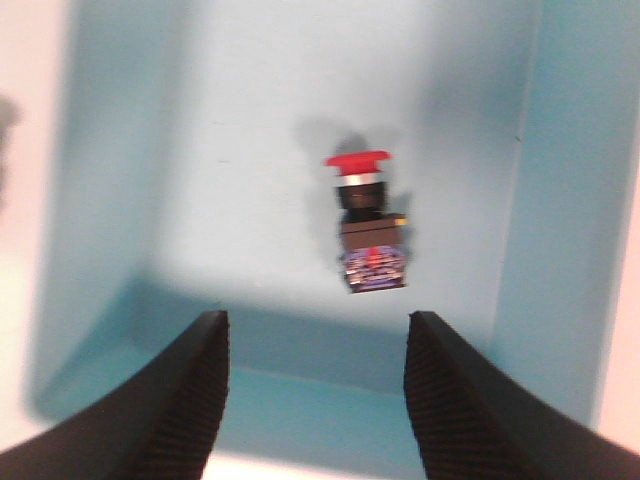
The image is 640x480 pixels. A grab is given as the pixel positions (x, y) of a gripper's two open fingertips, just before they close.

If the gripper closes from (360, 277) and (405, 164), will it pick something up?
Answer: No

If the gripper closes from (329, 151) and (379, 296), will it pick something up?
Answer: Yes

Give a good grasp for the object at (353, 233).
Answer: [[317, 229], [416, 213]]

